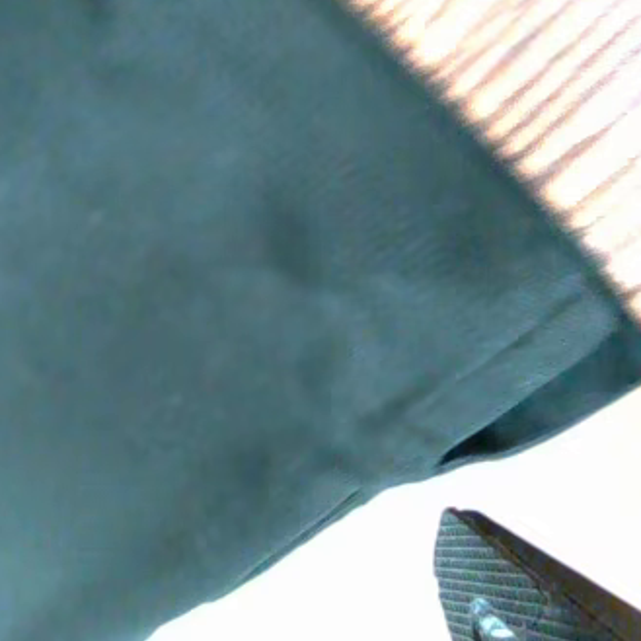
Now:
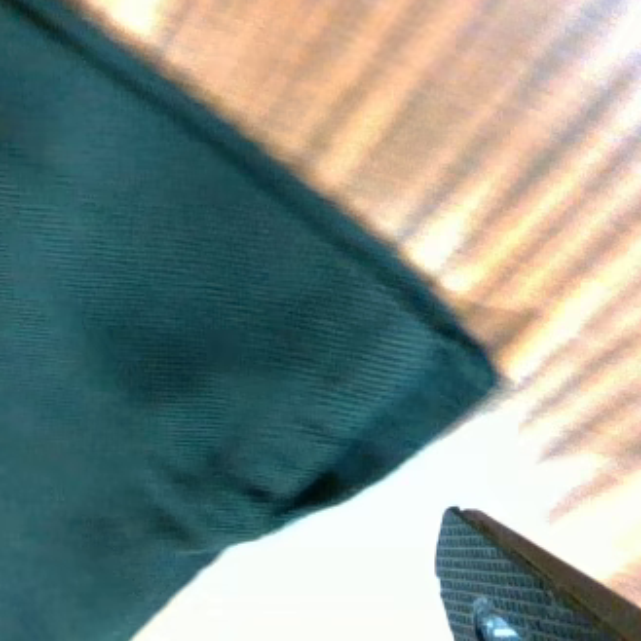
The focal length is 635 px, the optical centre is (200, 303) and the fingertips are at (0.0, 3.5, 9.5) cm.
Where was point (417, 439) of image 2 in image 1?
[574, 408]
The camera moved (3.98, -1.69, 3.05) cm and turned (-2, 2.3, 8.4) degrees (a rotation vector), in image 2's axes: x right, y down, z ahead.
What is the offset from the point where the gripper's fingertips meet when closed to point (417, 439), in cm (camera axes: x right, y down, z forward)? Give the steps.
In image 1: (574, 408)
Lens distortion: small
With the camera's turn undone = (574, 408) rotated by (2, -2.3, -8.4) degrees = (549, 331)
Parallax in x = 549 - 417 = 132 px
Pixels from centre = 549 - 200 = 349 px
Depth = (focal length · move right - pixels from centre · move ahead) / parallax = (635 · 3.98 - 349 · 3.05) / 132 = (2527.3 - 1064.45) / 132 = 1462.85 / 132 = 11.1 cm
Right of the camera = (x - centre x) · depth / focal length = (417 - 200) · 11.1 / 635 = 3.8 cm
Down from the camera = (y - centre y) · depth / focal length = (439 - 303) · 11.1 / 635 = 2.4 cm
Offset = (right, down, depth) - fingertips = (3.8, 2.4, 11.1) - (0.0, 3.5, 9.5) = (3.8, -1.1, 1.6) cm
Between the fingers? no
